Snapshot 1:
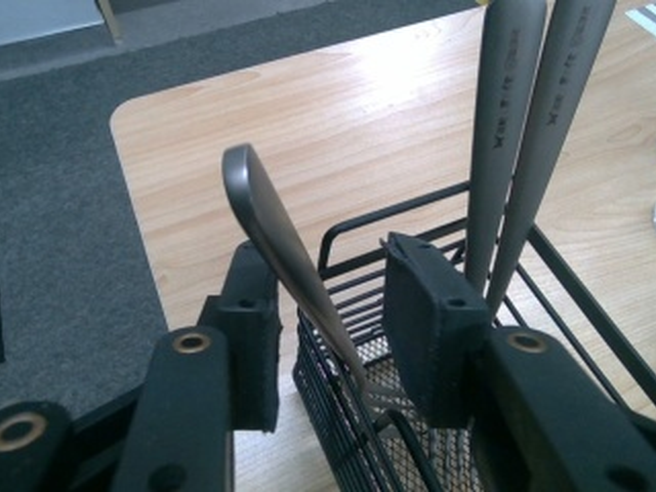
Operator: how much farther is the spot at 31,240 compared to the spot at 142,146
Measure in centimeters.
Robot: 61.5 cm.
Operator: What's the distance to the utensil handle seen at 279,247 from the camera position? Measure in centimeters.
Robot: 5.4 cm.
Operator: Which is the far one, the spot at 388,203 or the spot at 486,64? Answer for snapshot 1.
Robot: The spot at 388,203.
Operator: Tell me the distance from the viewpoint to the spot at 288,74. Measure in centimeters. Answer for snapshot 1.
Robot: 38.0 cm.
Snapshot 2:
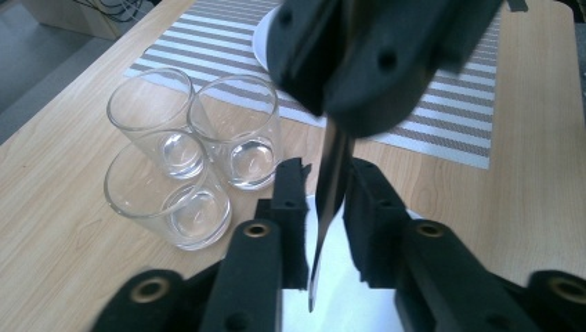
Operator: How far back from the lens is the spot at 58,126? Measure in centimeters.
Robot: 35.9 cm.
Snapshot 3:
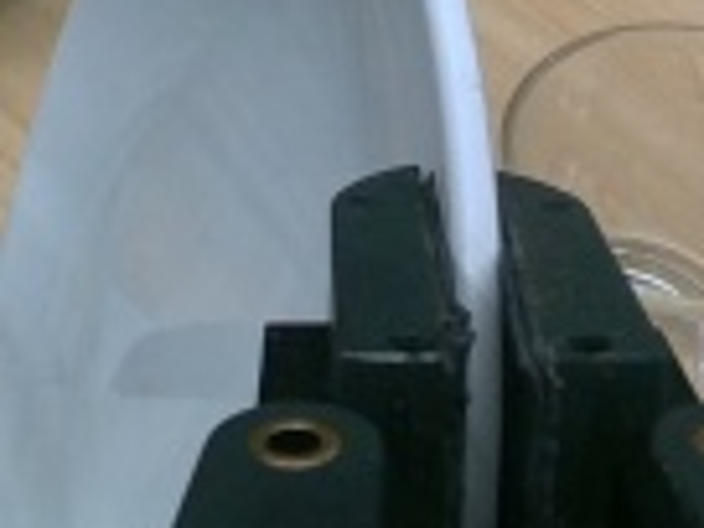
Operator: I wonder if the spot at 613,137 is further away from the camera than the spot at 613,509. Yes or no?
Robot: Yes.
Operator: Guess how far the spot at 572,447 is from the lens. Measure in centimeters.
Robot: 7.6 cm.
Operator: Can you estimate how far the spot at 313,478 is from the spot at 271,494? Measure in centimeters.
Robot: 0.3 cm.
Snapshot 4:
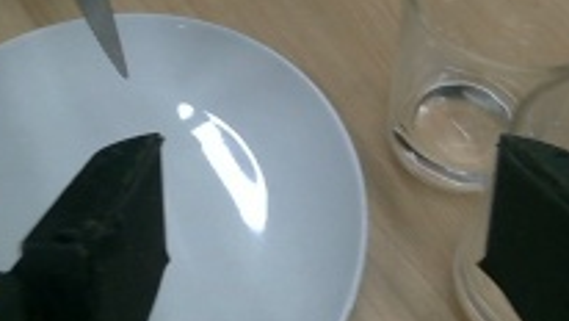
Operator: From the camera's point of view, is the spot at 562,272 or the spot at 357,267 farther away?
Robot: The spot at 357,267.
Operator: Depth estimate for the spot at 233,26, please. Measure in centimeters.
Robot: 30.7 cm.
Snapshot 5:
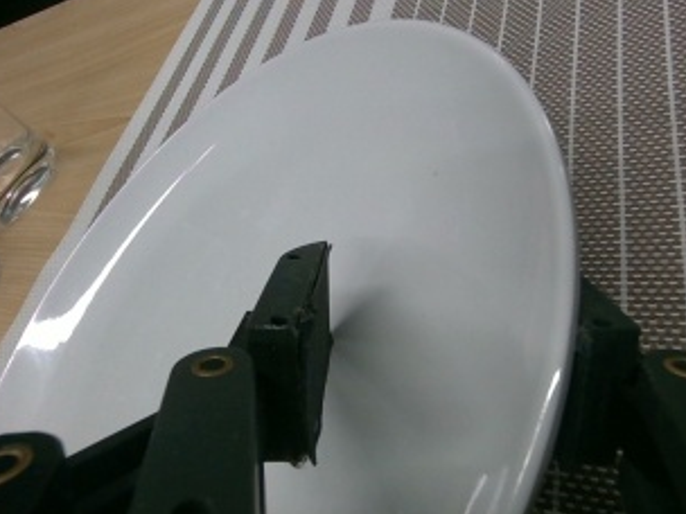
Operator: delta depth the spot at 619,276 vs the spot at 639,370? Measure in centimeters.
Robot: 4.6 cm.
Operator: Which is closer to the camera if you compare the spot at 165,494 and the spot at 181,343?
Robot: The spot at 165,494.
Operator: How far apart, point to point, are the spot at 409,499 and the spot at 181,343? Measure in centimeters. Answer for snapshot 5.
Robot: 10.4 cm.
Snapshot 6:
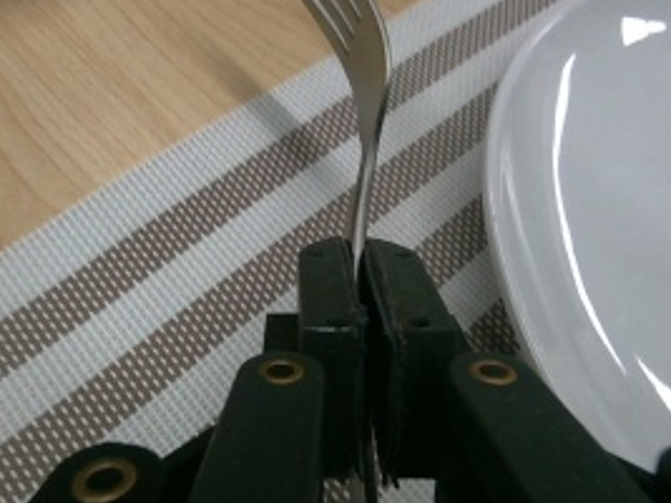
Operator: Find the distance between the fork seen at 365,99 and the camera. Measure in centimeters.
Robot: 11.0 cm.
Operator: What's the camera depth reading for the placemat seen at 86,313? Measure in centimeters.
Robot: 11.5 cm.
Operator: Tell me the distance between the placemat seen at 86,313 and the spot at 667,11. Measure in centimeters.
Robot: 18.8 cm.
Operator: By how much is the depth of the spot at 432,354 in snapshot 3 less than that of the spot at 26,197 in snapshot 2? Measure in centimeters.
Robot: 23.0 cm.
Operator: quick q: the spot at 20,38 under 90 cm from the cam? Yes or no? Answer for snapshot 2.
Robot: No.
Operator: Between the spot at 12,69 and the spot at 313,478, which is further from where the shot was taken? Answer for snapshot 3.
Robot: The spot at 12,69.
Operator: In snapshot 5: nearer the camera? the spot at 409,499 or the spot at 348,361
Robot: The spot at 409,499.
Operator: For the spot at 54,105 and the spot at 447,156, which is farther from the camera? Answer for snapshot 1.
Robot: The spot at 54,105.
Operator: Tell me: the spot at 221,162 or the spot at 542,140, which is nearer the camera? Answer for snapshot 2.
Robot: The spot at 221,162.
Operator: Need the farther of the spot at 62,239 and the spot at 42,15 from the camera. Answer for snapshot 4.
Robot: The spot at 42,15.
